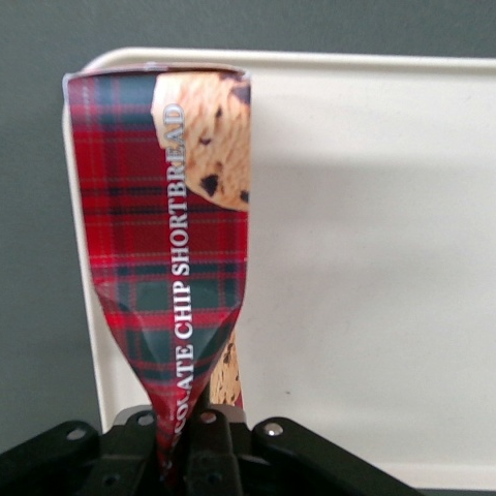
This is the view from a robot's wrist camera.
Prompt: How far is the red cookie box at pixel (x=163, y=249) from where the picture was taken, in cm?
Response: 9.8

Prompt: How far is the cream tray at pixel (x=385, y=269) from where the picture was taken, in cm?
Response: 20.9

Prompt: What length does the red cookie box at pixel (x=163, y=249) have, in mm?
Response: 96

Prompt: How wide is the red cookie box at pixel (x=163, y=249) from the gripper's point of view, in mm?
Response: 39

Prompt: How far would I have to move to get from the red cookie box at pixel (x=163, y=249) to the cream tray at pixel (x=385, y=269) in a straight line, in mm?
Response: 152

